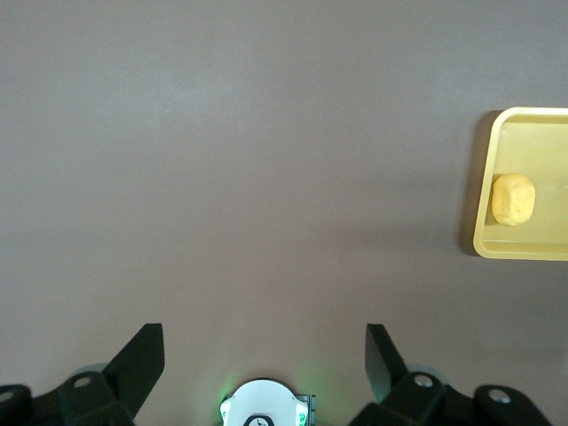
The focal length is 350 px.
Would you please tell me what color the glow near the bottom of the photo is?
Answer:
Green.
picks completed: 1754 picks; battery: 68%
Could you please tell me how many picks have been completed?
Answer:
1754 picks
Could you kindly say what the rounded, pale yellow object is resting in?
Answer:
A yellow tray.
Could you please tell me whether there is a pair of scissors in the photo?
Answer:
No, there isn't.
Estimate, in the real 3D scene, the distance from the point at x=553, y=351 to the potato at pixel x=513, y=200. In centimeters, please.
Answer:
34.7cm.
